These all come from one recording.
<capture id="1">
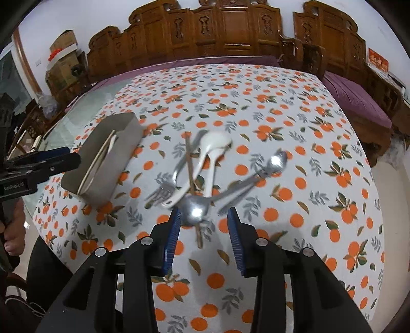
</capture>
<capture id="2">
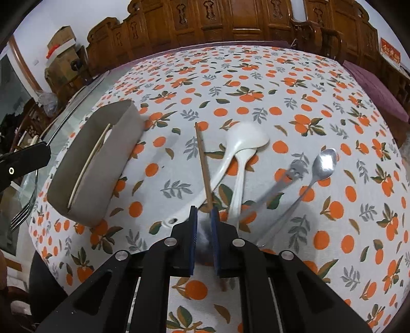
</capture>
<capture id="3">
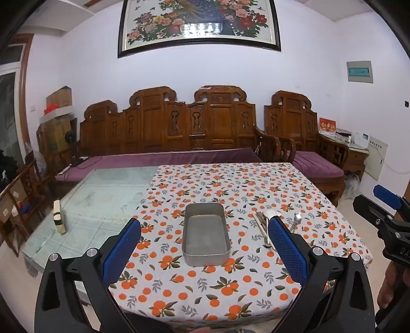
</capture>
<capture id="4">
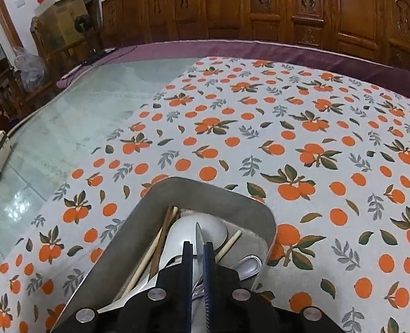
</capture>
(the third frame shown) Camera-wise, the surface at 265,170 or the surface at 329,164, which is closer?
Out of the surface at 265,170 and the surface at 329,164, closest to the camera is the surface at 265,170.
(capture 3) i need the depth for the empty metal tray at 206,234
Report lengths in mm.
Looking through the camera, the empty metal tray at 206,234 is about 459 millimetres away.
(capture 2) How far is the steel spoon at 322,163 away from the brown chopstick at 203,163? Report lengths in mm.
The brown chopstick at 203,163 lies at a distance from the steel spoon at 322,163 of about 142 millimetres.
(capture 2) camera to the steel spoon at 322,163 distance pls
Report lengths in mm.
Relative to the camera, the steel spoon at 322,163 sits at a depth of 139 millimetres.
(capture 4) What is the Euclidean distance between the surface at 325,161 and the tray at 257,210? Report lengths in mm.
As the crow flies, the surface at 325,161 to the tray at 257,210 is 147 millimetres.
